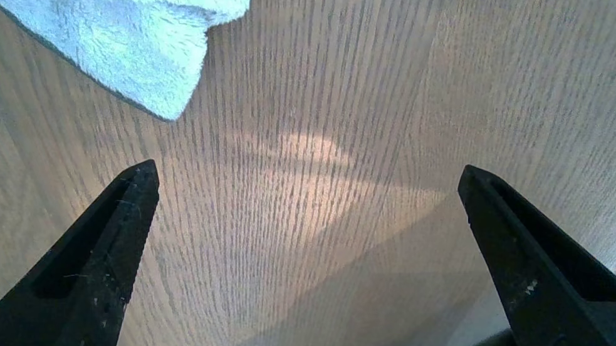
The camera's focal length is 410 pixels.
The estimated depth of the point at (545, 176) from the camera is 0.320 m.
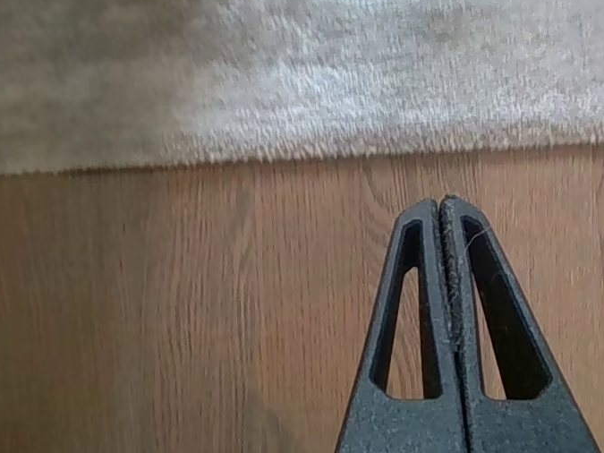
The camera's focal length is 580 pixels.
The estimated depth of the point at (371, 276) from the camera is 0.616 m.
